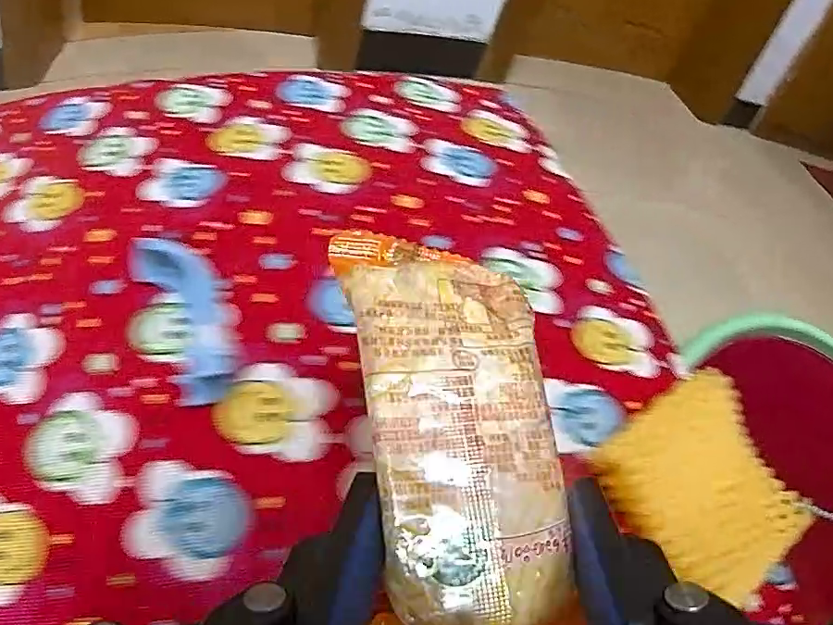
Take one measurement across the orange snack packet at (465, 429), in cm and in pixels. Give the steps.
Physical size ≈ 3.7 cm
Edges: (373, 445), (550, 415)
Apparent size = √((550 - 373)² + (445 - 415)²) = 180 px
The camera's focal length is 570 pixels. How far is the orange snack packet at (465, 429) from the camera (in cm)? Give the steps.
Depth = focal length · physical size / apparent size = 570 · 3.7 / 180 = 11.7 cm
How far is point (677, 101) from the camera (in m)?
1.890
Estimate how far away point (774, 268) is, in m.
1.400
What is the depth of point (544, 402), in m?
0.123
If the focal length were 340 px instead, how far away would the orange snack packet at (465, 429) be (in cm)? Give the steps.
Depth = focal length · physical size / apparent size = 340 · 3.7 / 180 = 7.0 cm
